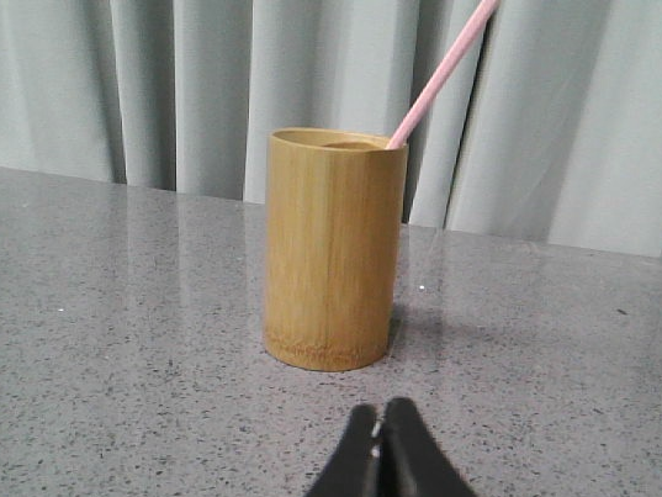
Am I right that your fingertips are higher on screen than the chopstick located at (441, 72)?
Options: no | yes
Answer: no
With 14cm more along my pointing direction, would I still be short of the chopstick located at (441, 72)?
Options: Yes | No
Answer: Yes
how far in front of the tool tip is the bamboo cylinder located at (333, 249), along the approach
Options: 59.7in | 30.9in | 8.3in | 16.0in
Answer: 8.3in
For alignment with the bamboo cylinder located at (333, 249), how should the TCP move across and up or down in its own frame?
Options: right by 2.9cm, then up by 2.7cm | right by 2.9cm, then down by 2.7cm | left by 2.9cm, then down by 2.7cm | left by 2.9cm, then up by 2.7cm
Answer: left by 2.9cm, then down by 2.7cm
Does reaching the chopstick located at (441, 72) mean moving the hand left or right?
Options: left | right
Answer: right
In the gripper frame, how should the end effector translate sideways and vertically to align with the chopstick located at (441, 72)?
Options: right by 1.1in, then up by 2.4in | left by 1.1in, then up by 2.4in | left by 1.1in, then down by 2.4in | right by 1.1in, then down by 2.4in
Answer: right by 1.1in, then up by 2.4in
